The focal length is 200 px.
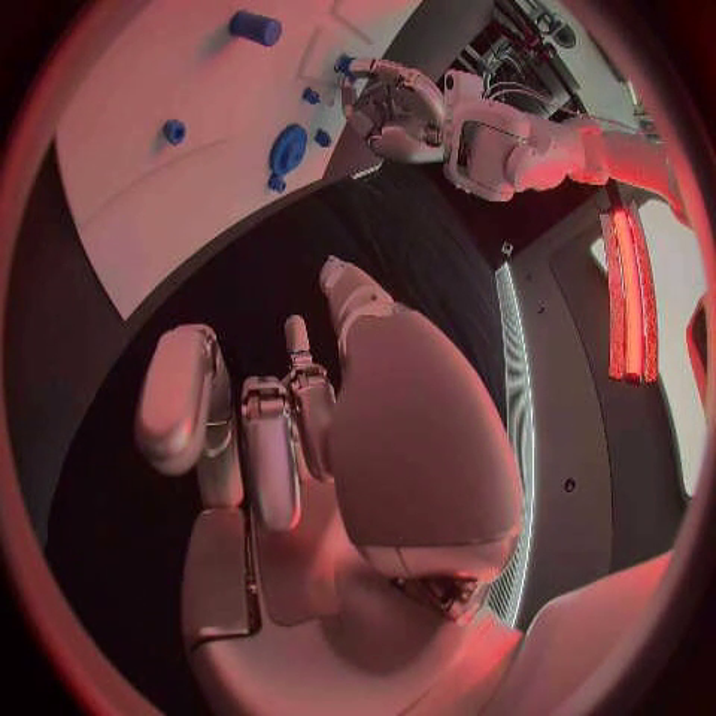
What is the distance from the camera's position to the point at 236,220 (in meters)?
0.229

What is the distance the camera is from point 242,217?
0.779 feet

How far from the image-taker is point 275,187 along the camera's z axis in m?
0.230

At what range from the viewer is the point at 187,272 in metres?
0.202

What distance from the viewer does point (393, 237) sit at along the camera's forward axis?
1.108 meters

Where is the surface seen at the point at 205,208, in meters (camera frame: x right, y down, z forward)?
(-0.158, -0.130, 0.162)

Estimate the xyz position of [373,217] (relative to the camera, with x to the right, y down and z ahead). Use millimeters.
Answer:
(127, -656, 1064)

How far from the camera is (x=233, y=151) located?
14.1 cm

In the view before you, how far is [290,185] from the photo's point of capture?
28.5cm

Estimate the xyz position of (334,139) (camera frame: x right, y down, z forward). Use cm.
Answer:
(-3.0, -31.2, 28.0)

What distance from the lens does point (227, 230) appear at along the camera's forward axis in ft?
0.749

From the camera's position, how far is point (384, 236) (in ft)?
3.475

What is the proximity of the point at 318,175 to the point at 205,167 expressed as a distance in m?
0.273
